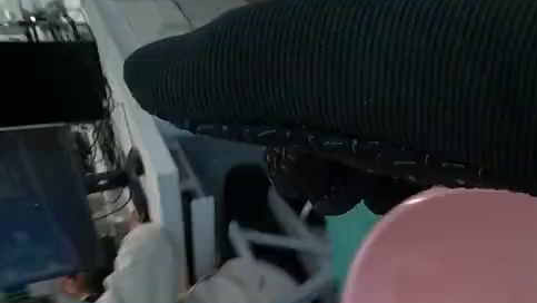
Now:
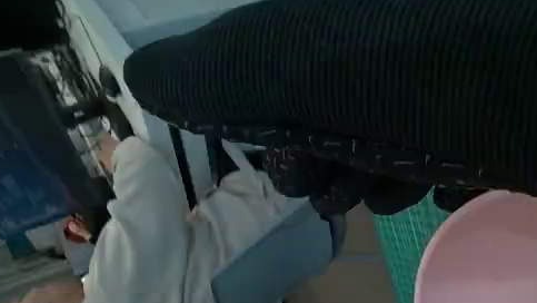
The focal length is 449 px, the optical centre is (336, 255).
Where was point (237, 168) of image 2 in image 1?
[239, 256]
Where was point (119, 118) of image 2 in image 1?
[138, 193]
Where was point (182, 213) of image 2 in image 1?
[178, 292]
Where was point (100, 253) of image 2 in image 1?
out of view
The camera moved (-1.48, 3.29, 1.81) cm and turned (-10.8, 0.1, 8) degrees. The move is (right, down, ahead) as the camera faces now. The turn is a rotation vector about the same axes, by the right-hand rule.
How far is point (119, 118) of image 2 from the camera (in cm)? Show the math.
Same point in image 1: (138, 193)
Lens distortion: small
Without the rotation = (138, 193) rotated by (10.8, -0.1, -8) degrees = (116, 134)
Disparity in y = 134 - 118 = 16 px
Pixels from centre = 134 - 255 = -121 px
Depth = (focal length × move down - pixels from centre × move ahead) / disparity = (449 × 3.29 - (-121) × 1.81) / 16 = (1477.21 - (-219.01)) / 16 = 1696.22 / 16 = 106.0 cm
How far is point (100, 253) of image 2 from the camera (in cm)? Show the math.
Same point in image 1: out of view, so can't triangulate
Depth ≈ 87.0 cm
